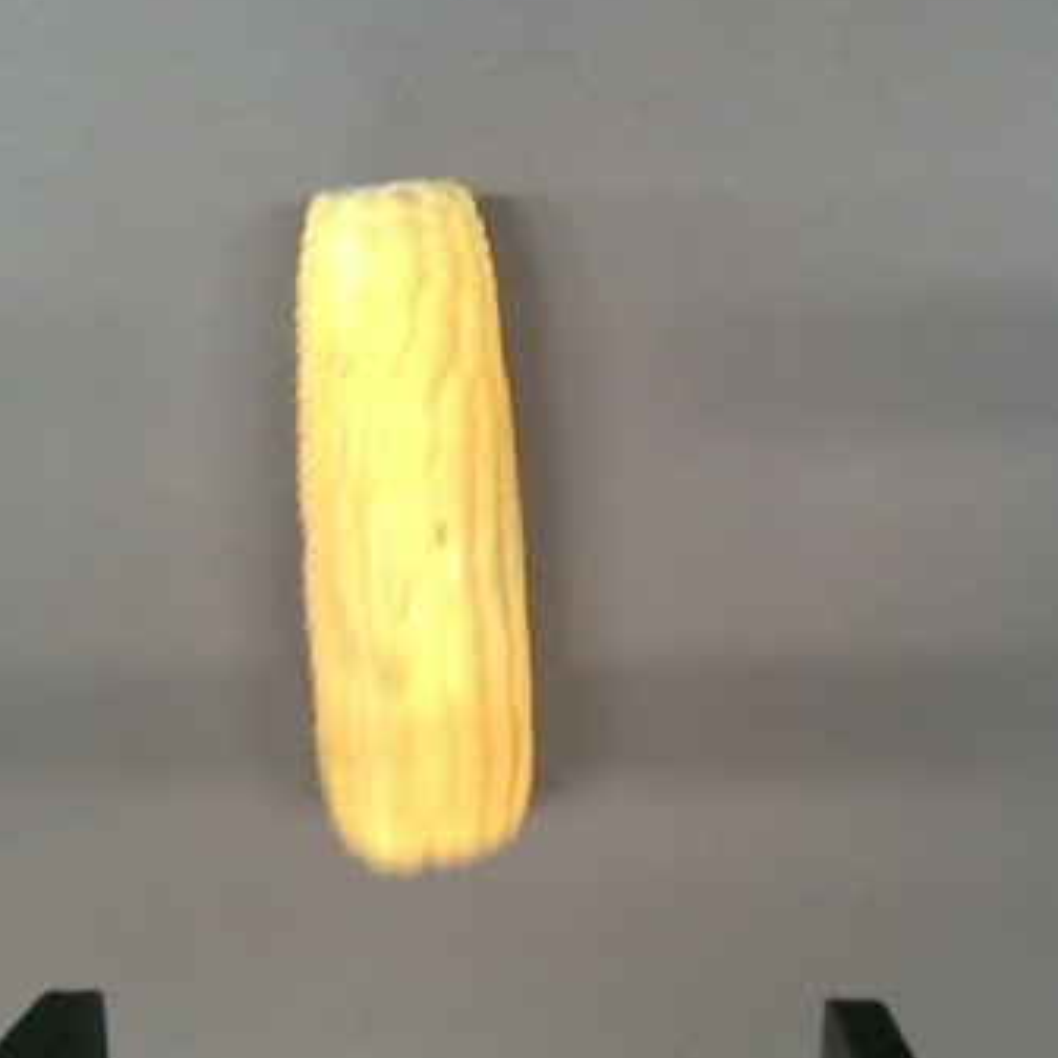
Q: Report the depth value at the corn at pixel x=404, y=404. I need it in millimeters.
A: Depth: 250 mm.
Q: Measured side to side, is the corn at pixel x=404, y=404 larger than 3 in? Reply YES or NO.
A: NO
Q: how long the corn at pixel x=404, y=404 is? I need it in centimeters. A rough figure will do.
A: 15 cm.
